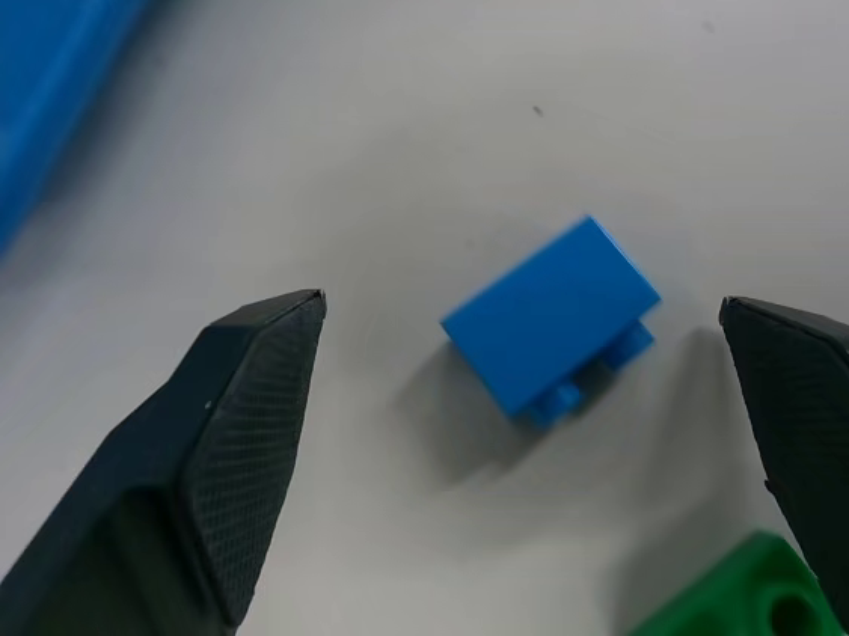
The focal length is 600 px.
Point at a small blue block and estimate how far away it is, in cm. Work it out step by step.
Location: (551, 317)
Edge pixels: (485, 382), (636, 270)
Size in the image = √((636 − 485)² + (382 − 270)²) = 188 px
True size ≈ 3.0 cm
Distance from the camera = focal length × true size / size in the image = 600 × 3.0 / 188 = 9.6 cm
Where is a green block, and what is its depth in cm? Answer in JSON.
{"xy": [739, 593], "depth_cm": 8.7}
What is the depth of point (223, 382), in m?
0.065
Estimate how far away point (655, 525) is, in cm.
9.7
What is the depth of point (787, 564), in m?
0.088
